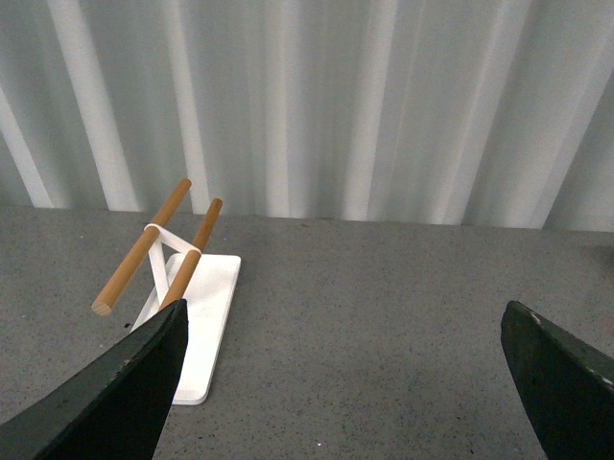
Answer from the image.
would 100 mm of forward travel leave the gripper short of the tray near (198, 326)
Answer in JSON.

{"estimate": true}

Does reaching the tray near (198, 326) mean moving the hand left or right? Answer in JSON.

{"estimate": "left"}

